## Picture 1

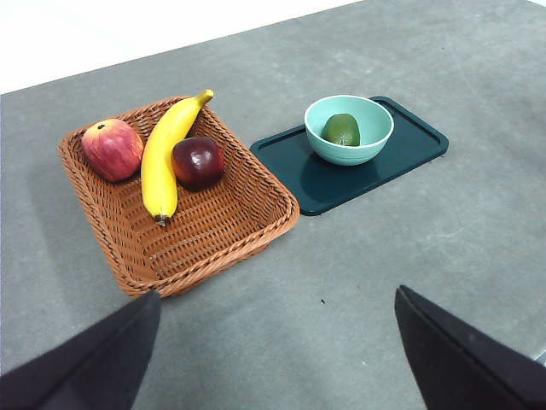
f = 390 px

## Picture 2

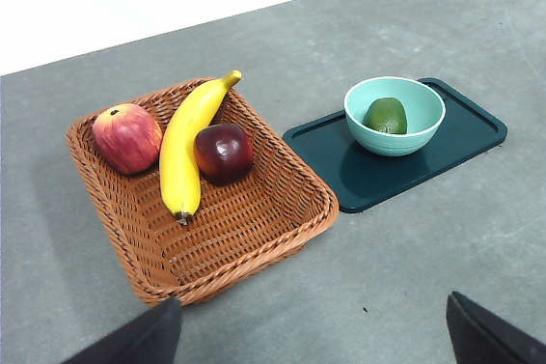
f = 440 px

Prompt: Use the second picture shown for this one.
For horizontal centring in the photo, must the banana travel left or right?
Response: Right.

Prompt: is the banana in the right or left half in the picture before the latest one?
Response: Left.

